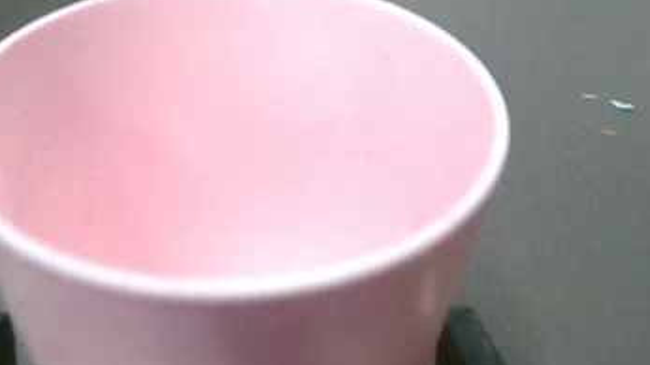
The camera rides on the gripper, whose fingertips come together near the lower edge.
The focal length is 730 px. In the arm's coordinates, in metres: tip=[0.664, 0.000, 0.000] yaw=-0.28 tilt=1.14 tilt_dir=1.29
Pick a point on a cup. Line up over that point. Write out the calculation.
Cup: pixel (232, 245)
Where the gripper would land: (229, 359)
Offset right in the picture ≈ 0.002 m
Offset up in the picture ≈ 0.009 m
Picture right, in the arm's axes = (cos(yaw), sin(yaw)) = (cos(-0.28), sin(-0.28)) = (0.961, -0.276)
Picture up, in the arm's axes = (-sin(yaw), cos(yaw)) = (0.276, 0.961)
Move = offset right * picture right + offset up * picture up = 0.002 * (0.961, -0.276) + 0.009 * (0.276, 0.961) = (0.004, 0.008) m
New position = tip + move = (0.664, 0.000) + (0.004, 0.008) = (0.668, 0.008) m
Length of the move = sqrt(0.004^2 + 0.008^2) = 0.009 m
Lined up before moving (within 0.02 m)? 0.009 < 0.02, so yes
